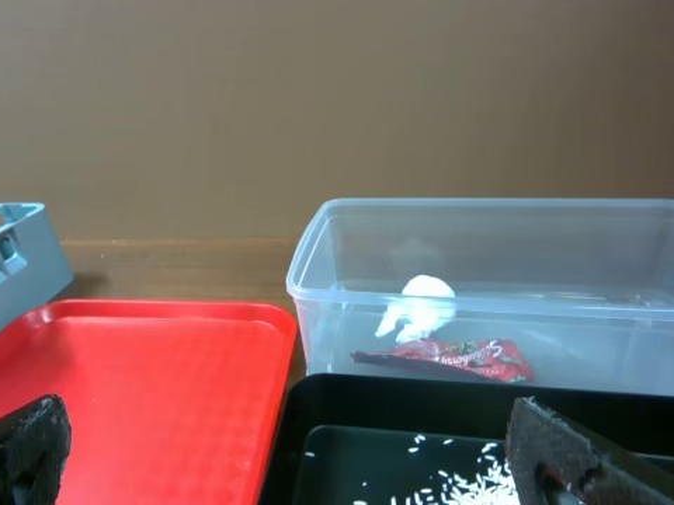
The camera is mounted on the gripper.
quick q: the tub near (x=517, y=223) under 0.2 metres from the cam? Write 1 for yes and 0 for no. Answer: 0
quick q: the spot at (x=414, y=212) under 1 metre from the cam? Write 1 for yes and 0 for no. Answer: 1
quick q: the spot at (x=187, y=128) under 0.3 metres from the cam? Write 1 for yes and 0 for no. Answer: 0
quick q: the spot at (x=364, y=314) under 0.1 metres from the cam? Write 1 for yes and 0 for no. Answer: 0
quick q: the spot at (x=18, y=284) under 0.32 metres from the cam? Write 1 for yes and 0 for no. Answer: 0
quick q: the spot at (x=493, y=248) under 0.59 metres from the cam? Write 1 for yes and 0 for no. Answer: 1
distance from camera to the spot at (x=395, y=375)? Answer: 0.328 metres
